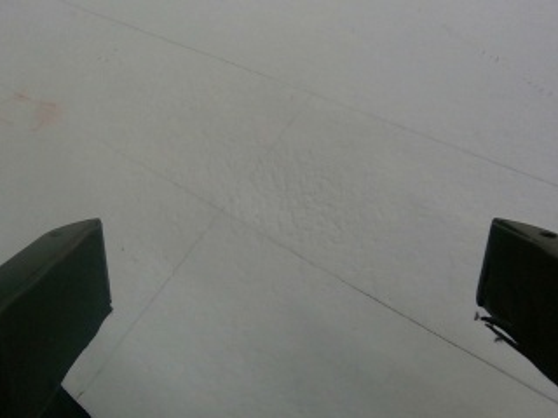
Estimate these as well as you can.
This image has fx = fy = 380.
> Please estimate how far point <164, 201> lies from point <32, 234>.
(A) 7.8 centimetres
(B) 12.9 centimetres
(A) 7.8 centimetres
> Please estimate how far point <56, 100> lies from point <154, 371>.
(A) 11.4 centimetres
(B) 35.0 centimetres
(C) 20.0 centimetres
(C) 20.0 centimetres
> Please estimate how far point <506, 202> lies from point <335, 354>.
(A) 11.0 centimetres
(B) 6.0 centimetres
(A) 11.0 centimetres
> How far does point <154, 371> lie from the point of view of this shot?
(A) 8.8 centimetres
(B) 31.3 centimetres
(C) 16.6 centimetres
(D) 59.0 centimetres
(C) 16.6 centimetres
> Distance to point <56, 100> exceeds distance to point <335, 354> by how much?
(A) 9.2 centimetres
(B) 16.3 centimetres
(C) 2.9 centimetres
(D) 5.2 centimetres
(A) 9.2 centimetres
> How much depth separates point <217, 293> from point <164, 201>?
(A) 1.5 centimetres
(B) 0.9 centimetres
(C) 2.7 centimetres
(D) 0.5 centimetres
(C) 2.7 centimetres
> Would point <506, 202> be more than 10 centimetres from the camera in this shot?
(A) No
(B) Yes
(B) Yes
